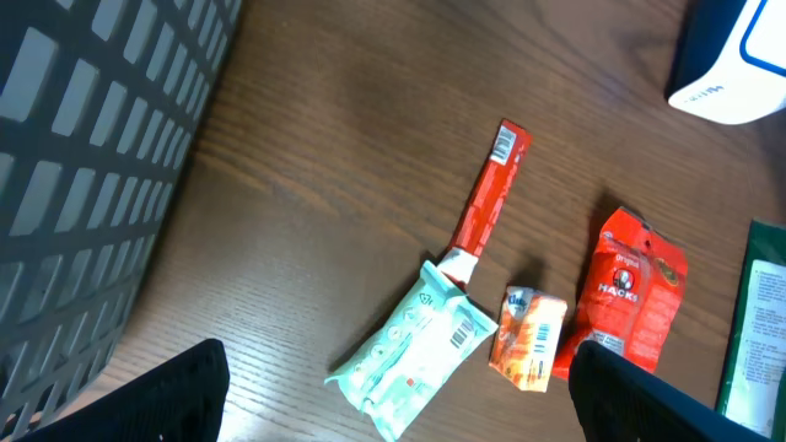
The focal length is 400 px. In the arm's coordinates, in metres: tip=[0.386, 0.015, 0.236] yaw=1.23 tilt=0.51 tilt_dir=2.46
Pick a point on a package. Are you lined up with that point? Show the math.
Package: pixel (634, 286)
Going straight down, the gripper lands at: (340, 268)
Gap right in the picture ≈ 0.241 m
Gap up in the picture ≈ -0.013 m
Picture right, in the arm's axes = (cos(yaw), sin(yaw)) = (cos(1.23), sin(1.23)) = (0.334, 0.942)
Picture up, in the arm's axes = (-sin(yaw), cos(yaw)) = (-0.942, 0.334)
Move = gap right * picture right + gap up * picture up = 0.241 * (0.334, 0.942) + (-0.013) * (-0.942, 0.334) = (0.093, 0.223) m
Target = tip + move = (0.386, 0.015) + (0.093, 0.223) = (0.479, 0.238) m
Distance to move = sqrt(0.093^2 + 0.223^2) = 0.242 m
Lined up (within 0.02 m)? 0.242 >= 0.02, so no
